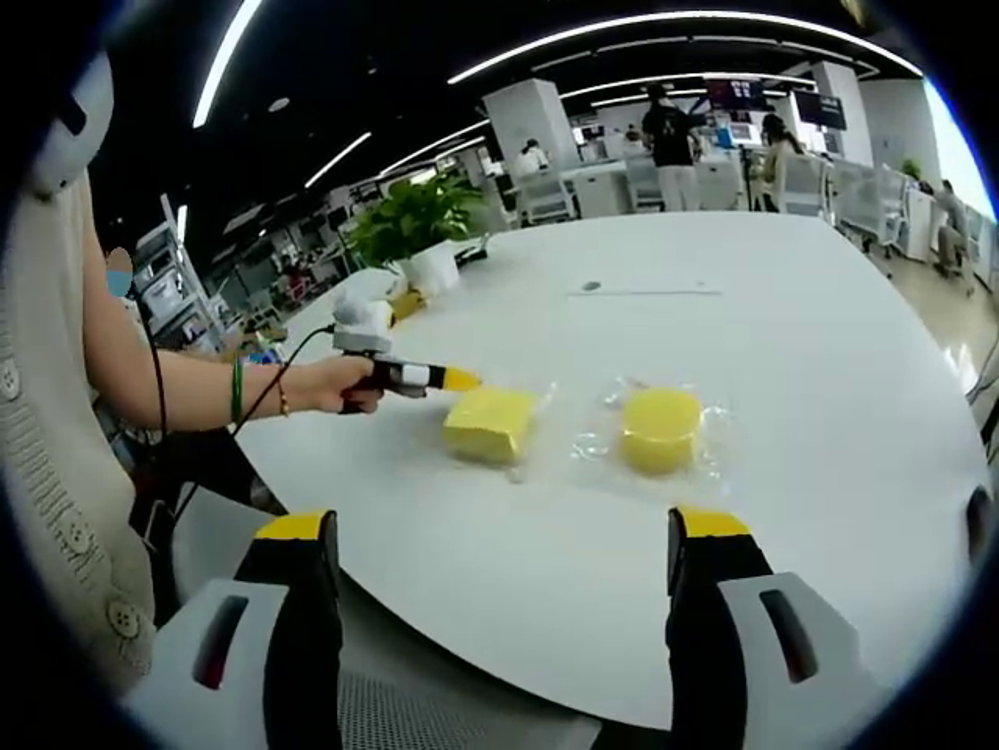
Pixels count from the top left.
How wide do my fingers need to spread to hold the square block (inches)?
3.5

